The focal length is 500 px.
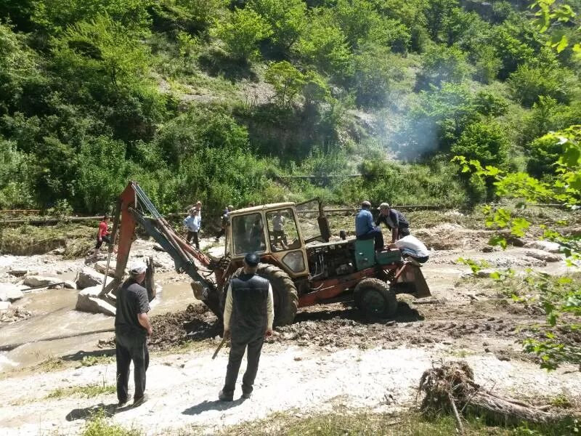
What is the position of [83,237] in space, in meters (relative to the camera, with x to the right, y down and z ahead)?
(-7.29, 0.68, 17.69)

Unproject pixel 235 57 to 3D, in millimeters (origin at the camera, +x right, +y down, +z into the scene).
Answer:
(-3565, -10458, 32688)

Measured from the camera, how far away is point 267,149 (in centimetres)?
2684

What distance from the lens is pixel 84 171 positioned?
65.2 feet

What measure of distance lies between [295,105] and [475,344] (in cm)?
2358

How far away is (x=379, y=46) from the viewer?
3619 cm

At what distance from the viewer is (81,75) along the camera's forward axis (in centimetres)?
2348

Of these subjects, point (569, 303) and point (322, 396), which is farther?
point (322, 396)

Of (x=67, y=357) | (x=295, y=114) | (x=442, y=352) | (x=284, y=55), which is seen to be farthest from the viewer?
(x=284, y=55)

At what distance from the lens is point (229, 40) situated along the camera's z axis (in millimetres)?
31656

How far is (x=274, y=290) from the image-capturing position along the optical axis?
8.46 metres

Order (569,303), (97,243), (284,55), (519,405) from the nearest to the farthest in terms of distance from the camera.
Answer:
(569,303) → (519,405) → (97,243) → (284,55)

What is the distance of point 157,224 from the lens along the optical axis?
9.00 metres

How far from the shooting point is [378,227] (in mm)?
9188

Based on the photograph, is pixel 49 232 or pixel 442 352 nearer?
pixel 442 352

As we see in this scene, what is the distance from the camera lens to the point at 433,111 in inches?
1144

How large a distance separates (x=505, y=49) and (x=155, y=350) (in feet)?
163

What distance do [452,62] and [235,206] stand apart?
2506 cm

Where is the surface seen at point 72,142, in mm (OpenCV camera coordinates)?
(-9203, -3200, 21203)

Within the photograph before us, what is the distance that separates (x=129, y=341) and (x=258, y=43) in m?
32.4

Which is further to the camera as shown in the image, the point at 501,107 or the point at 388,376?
the point at 501,107

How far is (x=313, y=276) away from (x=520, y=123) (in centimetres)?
2981

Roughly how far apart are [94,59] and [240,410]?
2314 cm
